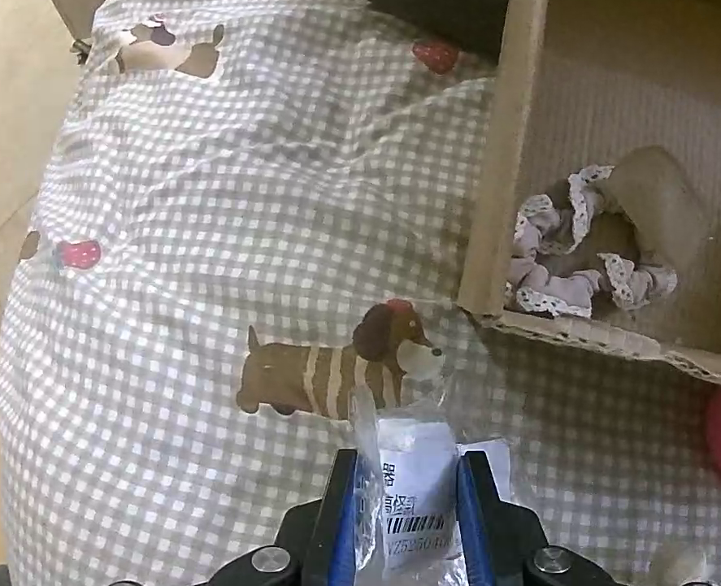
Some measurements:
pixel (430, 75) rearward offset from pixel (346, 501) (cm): 11.9
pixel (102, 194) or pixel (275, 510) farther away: pixel (102, 194)
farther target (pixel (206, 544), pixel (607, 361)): pixel (607, 361)
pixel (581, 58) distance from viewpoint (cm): 18.3
